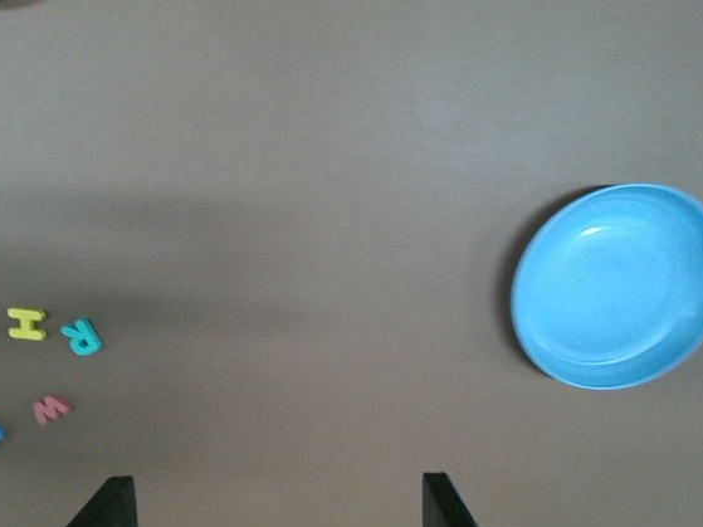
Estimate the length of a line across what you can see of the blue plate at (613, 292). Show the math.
Real size ≈ 19.6 cm
Opposite edges: (611, 186), (611, 388)
Size in the image = 388 − 186 = 202 px
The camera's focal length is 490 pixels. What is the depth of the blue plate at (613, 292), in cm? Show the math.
Distance = focal length × real size / size in the image = 490 × 19.6 / 202 = 47.5 cm
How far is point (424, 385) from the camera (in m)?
0.496
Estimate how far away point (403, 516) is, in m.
0.540
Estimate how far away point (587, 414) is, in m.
0.507
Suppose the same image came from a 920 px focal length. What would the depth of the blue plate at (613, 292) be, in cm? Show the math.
Distance = focal length × real size / size in the image = 920 × 19.6 / 202 = 89.3 cm
